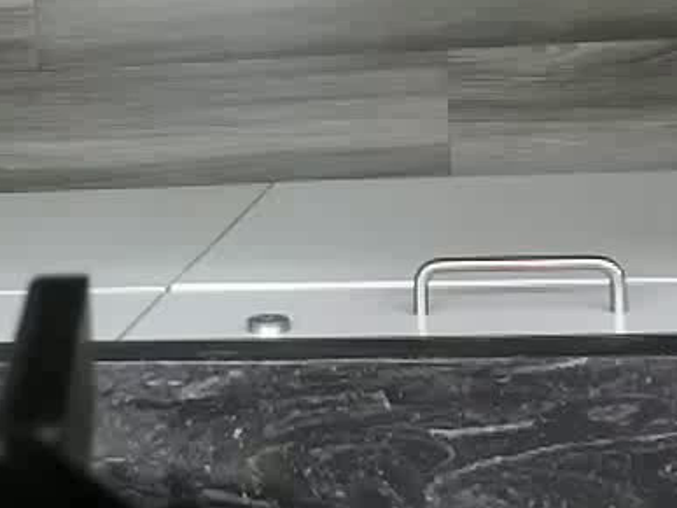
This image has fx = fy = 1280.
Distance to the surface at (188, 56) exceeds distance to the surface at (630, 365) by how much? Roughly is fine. 0.8 m
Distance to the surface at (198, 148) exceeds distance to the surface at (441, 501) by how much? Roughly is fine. 0.8 m
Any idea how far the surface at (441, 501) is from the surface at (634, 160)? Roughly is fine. 0.9 m
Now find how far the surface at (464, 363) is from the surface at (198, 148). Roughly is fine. 0.9 m
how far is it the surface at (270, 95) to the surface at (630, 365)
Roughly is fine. 0.9 m
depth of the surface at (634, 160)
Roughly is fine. 1.4 m
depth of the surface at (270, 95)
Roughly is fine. 1.4 m
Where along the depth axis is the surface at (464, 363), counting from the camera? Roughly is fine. 0.6 m
